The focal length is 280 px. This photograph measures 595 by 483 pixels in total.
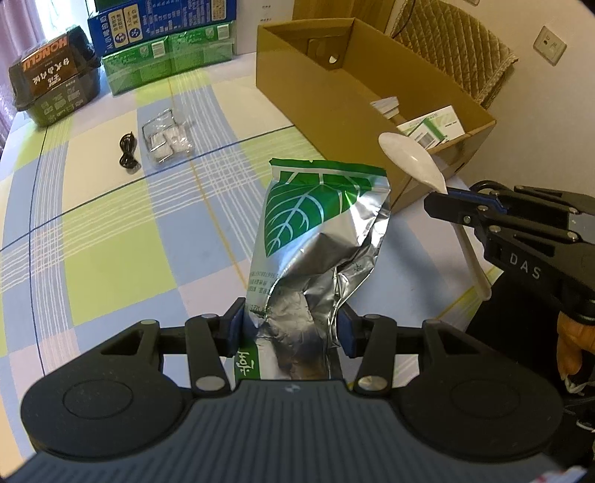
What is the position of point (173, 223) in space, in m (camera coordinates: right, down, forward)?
(-0.144, -0.016, 0.316)

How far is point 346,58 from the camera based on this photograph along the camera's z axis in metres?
0.490

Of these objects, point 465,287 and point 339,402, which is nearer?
point 339,402

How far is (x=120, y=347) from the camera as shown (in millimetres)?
73

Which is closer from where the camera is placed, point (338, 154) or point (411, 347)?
point (411, 347)

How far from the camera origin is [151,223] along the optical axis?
314 mm

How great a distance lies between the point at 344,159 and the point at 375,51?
27.3 centimetres

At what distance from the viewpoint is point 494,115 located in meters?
0.637

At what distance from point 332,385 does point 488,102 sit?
3.066 feet

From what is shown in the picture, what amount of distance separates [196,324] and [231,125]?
376mm

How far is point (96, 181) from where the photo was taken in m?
0.330

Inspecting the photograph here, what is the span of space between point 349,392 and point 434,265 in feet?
1.049

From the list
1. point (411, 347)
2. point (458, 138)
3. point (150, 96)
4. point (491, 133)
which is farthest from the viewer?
point (491, 133)

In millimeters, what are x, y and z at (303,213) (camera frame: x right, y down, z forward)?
(5, -11, 132)

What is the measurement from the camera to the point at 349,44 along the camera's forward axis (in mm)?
455

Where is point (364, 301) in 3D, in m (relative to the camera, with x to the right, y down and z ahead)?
(0.080, 0.072, 0.297)

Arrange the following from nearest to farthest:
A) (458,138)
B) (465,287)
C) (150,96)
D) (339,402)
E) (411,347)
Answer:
(339,402) → (411,347) → (458,138) → (465,287) → (150,96)

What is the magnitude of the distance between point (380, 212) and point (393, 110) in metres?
0.340

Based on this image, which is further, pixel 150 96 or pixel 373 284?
pixel 150 96

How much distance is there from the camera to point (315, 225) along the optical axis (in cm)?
12.8

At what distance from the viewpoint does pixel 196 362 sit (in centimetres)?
6.8

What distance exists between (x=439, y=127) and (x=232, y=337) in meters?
0.403

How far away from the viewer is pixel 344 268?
0.129 meters
